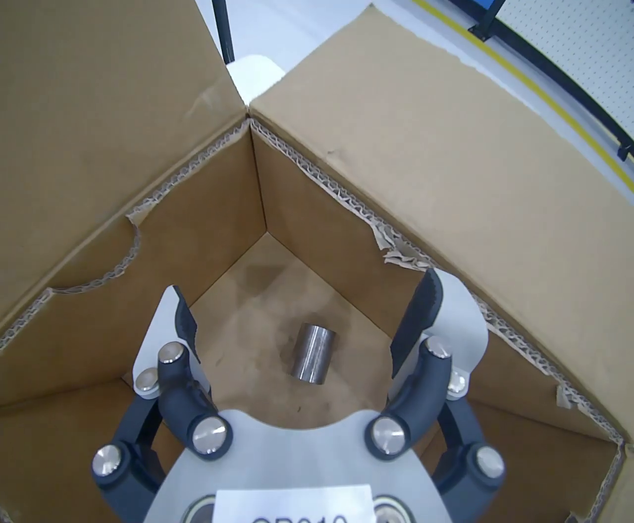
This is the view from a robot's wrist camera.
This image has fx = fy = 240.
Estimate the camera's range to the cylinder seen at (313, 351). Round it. 9 inches
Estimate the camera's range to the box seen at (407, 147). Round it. 5 inches
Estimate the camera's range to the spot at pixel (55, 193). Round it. 4 inches
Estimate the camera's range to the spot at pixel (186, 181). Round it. 5 inches
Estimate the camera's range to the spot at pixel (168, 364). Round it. 3 inches
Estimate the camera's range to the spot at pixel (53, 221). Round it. 4 inches
